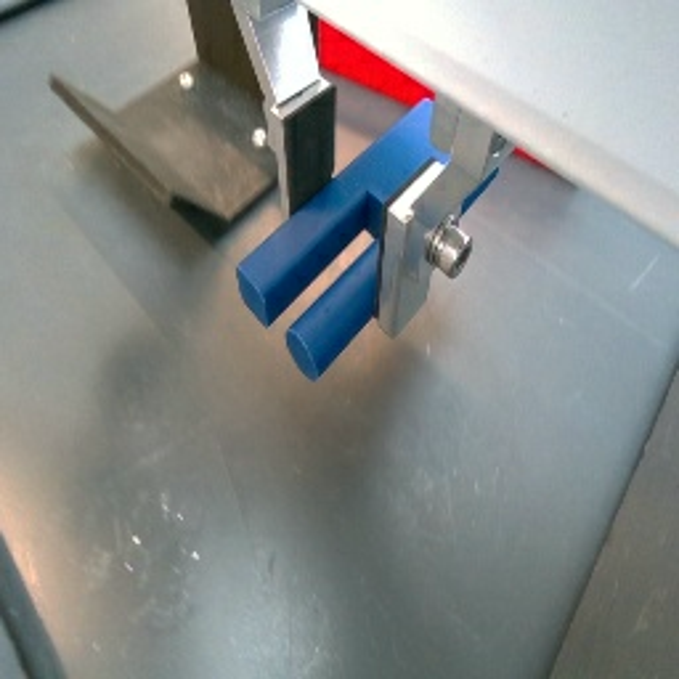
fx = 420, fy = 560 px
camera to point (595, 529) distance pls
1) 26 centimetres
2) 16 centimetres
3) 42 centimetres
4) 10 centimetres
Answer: 2
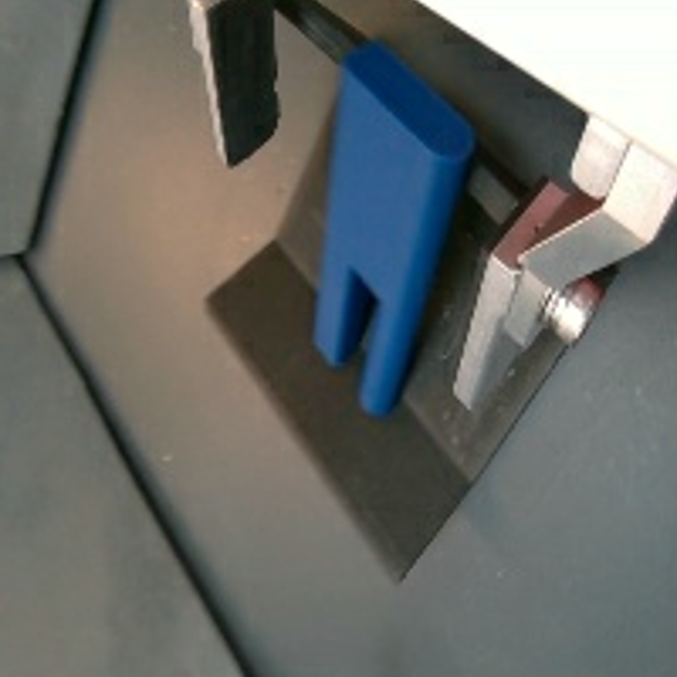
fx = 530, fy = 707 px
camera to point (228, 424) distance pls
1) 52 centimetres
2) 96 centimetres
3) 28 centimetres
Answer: 3
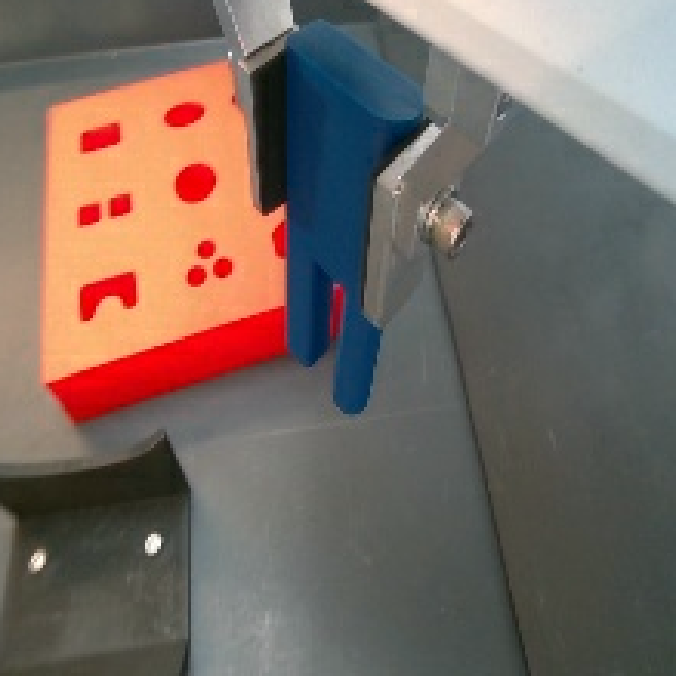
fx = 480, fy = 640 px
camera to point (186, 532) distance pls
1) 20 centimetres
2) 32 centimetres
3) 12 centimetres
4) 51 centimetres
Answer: 2
